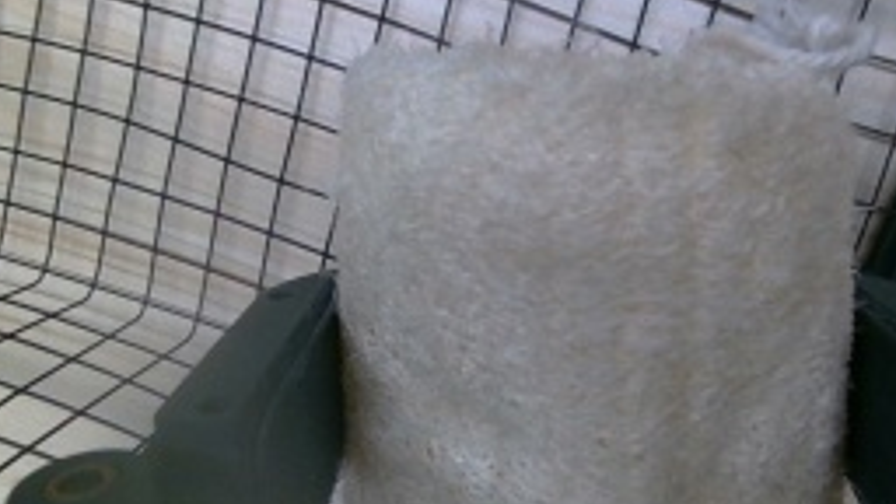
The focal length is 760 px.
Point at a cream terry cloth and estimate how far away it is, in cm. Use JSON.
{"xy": [589, 365], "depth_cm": 7.4}
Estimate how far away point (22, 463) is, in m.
0.192
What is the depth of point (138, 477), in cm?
6.6
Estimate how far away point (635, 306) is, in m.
0.073
